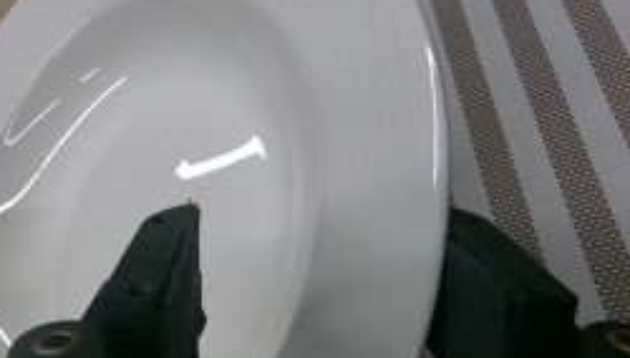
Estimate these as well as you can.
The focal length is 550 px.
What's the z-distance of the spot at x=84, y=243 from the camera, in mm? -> Approximately 187 millimeters.
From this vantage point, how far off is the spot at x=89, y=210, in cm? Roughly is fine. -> 19 centimeters from the camera.
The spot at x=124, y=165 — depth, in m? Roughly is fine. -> Maybe 0.19 meters.
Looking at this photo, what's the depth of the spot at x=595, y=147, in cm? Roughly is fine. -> Approximately 20 centimeters.
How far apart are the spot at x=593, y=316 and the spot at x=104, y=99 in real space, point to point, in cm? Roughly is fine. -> 18 centimeters
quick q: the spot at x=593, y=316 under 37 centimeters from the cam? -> yes
